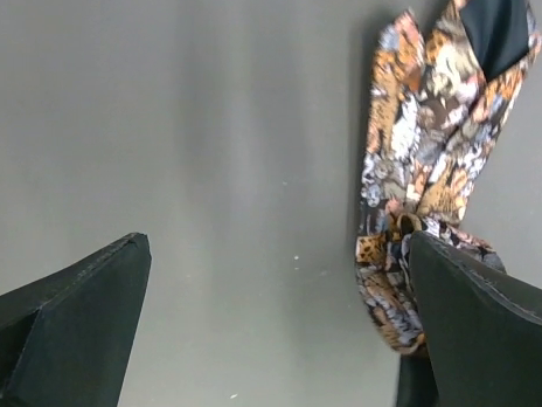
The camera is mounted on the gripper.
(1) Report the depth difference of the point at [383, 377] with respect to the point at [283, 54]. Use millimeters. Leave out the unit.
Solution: 69
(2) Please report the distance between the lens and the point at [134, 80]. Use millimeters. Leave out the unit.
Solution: 224
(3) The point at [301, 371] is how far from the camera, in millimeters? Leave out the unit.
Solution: 291
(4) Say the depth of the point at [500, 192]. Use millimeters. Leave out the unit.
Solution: 304
